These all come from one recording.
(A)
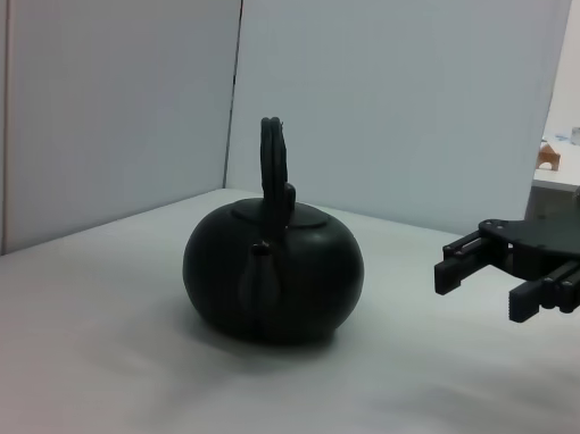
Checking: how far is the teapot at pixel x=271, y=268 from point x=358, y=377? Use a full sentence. In the real scene, the teapot at pixel x=271, y=268 and point x=358, y=377 are separated by 9.8 centimetres, point to point.
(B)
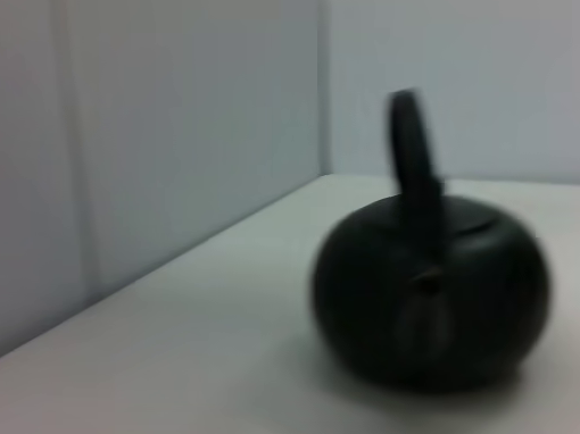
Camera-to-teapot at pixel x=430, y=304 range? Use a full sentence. The teapot at pixel x=430, y=304 lies at roughly 30.3 centimetres from the camera.
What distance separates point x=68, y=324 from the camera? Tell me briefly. Measured from the camera, point x=68, y=324 is 49.2 centimetres away.
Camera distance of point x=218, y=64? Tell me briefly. The camera's distance to point x=218, y=64 comes out to 63.1 centimetres.
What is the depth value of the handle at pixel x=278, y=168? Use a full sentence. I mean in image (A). Looking through the camera, the handle at pixel x=278, y=168 is about 48.0 centimetres away.
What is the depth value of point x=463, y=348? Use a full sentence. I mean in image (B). Seen from the camera, point x=463, y=348 lies at a depth of 34.5 centimetres.
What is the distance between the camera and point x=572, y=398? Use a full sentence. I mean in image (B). From the look of it, point x=572, y=398 is 36.4 centimetres from the camera.
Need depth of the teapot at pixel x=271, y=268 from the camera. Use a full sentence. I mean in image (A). Looking through the camera, the teapot at pixel x=271, y=268 is about 43.0 centimetres away.
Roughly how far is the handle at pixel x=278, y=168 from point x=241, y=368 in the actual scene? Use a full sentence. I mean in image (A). As the crow flies, the handle at pixel x=278, y=168 to point x=241, y=368 is 13.8 centimetres.
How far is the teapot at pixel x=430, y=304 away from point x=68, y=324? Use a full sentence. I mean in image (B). The real-world distance between the teapot at pixel x=430, y=304 and point x=68, y=324 is approximately 29.2 centimetres.
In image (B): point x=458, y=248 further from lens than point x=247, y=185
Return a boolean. False
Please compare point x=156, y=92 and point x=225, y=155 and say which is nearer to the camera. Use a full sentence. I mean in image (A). Of point x=156, y=92 and point x=225, y=155, the one in front from the camera's view is point x=156, y=92.
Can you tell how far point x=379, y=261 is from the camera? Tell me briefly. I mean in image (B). Along the camera's viewing axis, point x=379, y=261 is 35.7 centimetres out.
